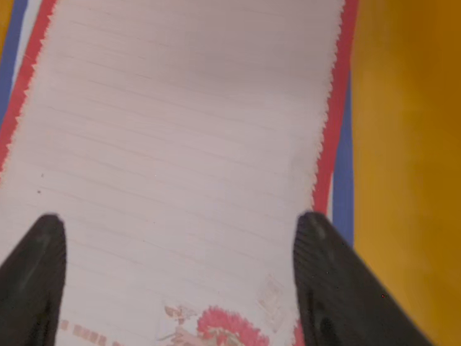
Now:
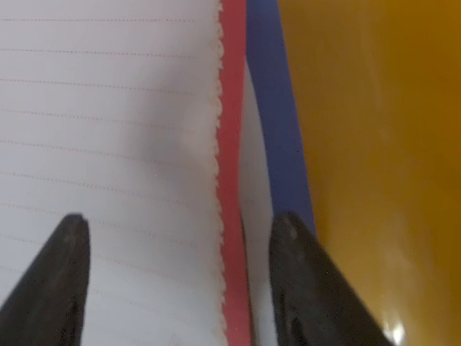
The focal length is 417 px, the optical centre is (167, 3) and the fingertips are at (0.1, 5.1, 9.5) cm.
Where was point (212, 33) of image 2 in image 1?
[317, 137]
